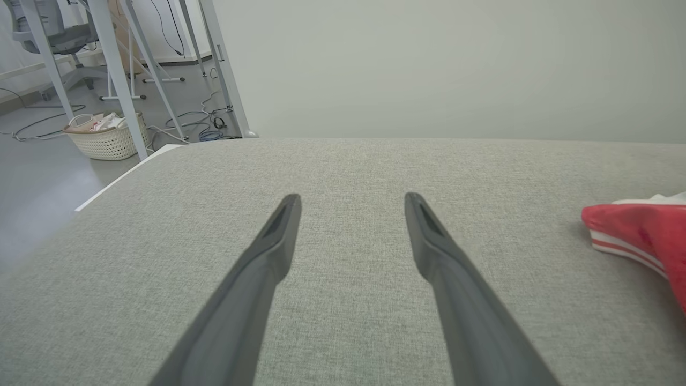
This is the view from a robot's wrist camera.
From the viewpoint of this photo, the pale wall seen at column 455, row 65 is 49.6 cm away.
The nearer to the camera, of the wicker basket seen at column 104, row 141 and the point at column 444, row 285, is the point at column 444, row 285.
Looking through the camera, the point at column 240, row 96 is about 64.0 cm away.
